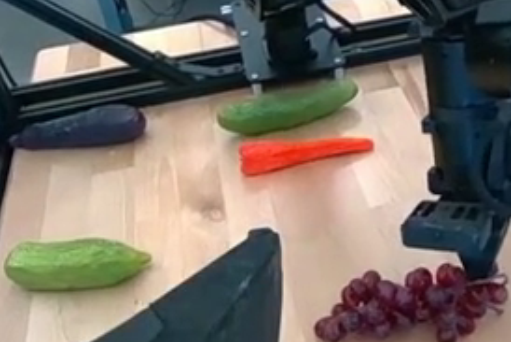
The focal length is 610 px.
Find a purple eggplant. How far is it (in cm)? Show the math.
Location: (105, 126)
Edge pixels: (11, 137), (144, 120)
Size in pixels = √((144 - 11)² + (137 - 120)²) = 134 px
True size ≈ 16.1 cm
Distance from the camera = focal length × true size / size in pixels = 610 × 16.1 / 134 = 73.3 cm
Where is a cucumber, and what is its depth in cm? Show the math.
Location: (282, 109)
Edge pixels: (221, 123), (356, 94)
Size in pixels = √((356 - 221)² + (123 - 94)²) = 138 px
True size ≈ 16.2 cm
Distance from the camera = focal length × true size / size in pixels = 610 × 16.2 / 138 = 71.6 cm
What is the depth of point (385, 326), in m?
0.48
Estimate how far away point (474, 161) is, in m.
0.43
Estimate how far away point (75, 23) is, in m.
0.68
